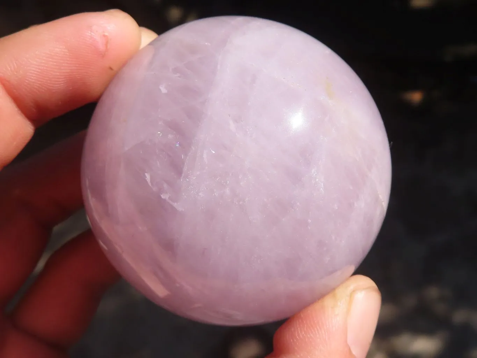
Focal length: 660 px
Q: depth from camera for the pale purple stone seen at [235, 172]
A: ~12.7 centimeters
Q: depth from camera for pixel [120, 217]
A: ~13.3 centimeters
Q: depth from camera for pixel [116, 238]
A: ~13.6 centimeters
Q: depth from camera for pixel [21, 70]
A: ~16.3 centimeters
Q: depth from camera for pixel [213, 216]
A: ~12.8 centimeters
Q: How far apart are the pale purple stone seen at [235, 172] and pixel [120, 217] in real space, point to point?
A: ~2.5 centimeters
